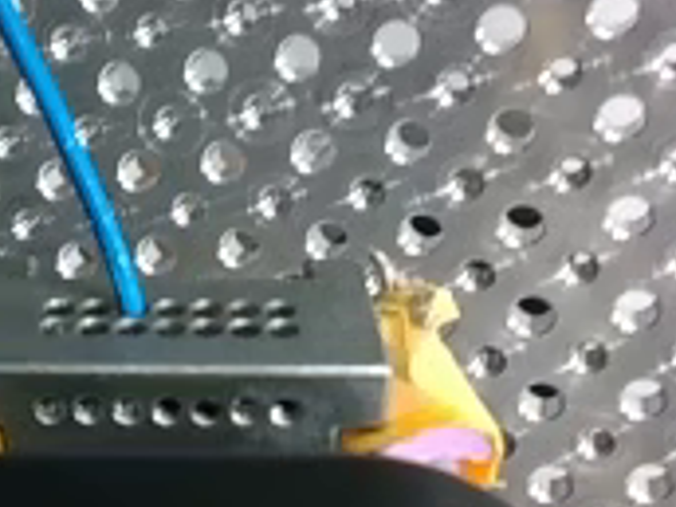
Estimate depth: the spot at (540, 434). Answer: 267 millimetres.
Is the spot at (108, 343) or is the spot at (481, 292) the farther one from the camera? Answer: The spot at (481, 292).
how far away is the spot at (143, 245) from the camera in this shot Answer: 270 millimetres.
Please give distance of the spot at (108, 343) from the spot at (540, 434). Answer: 172 millimetres.
